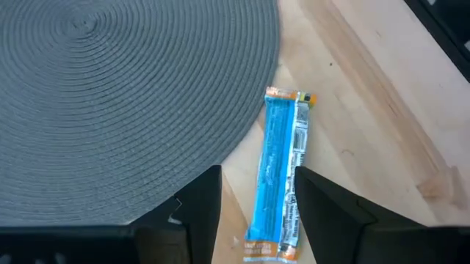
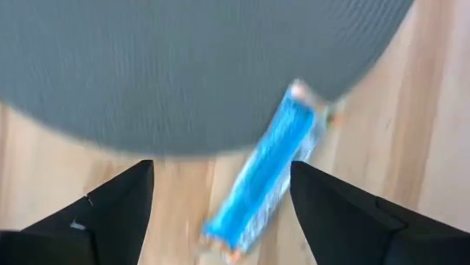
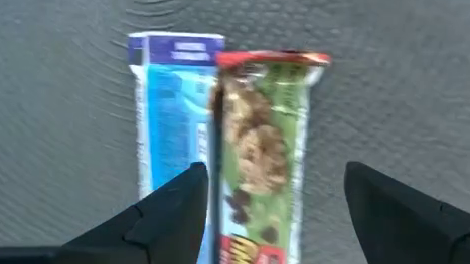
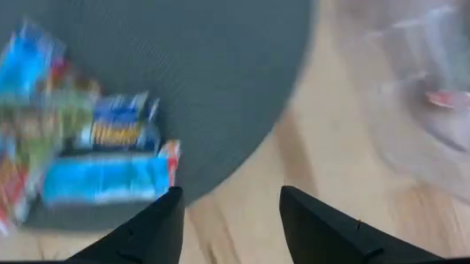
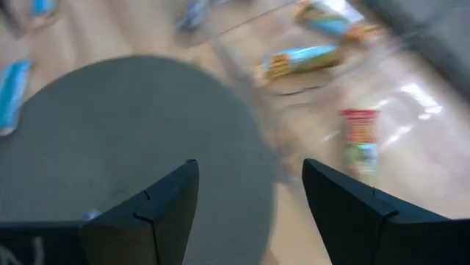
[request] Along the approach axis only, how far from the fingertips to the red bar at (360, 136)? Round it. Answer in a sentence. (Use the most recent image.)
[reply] Measured along the approach axis, the fingertips are short of the red bar at (360, 136) by 16 centimetres.
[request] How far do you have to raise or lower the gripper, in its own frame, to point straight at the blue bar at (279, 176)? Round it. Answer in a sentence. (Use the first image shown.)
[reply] To bring the jaws onto the blue bar at (279, 176) vertically in the wrist view, the gripper should travel 4 centimetres down.
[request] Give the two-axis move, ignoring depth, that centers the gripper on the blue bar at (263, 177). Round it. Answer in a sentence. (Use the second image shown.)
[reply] To line the gripper up with the blue bar at (263, 177), it should move 4 centimetres to the right and 5 centimetres down.
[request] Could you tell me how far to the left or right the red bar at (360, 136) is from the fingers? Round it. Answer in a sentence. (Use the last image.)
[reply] In the left-right direction, the red bar at (360, 136) is displaced from the claw by 14 centimetres to the right.
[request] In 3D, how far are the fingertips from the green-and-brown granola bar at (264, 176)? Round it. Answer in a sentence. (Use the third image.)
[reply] The green-and-brown granola bar at (264, 176) is located 2 centimetres from the end effector's fingertips.
